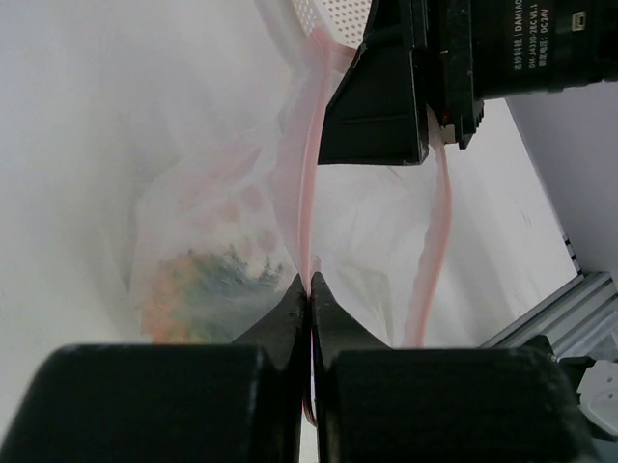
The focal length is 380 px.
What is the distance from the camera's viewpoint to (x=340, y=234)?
0.490m

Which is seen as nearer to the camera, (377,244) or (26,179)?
(26,179)

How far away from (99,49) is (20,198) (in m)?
0.180

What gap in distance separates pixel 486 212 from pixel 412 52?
0.478 m

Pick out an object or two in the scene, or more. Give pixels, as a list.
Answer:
- pink zipper (307, 183)

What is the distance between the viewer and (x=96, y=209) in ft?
1.268

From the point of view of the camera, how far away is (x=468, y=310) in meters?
0.550

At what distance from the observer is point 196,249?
41.5 cm

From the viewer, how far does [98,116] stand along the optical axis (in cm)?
39.9

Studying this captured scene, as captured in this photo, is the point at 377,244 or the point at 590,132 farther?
the point at 590,132

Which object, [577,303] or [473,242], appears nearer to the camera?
[473,242]

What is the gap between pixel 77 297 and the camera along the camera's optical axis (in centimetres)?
37.0

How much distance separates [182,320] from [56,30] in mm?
332

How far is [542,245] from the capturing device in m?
0.630

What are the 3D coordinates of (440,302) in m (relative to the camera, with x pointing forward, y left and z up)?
(0.534, -0.187, -0.105)

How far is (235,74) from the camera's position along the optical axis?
1.527 feet

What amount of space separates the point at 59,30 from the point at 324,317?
1.525 feet

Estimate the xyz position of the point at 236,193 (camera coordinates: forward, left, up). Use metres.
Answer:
(0.439, 0.085, 0.041)
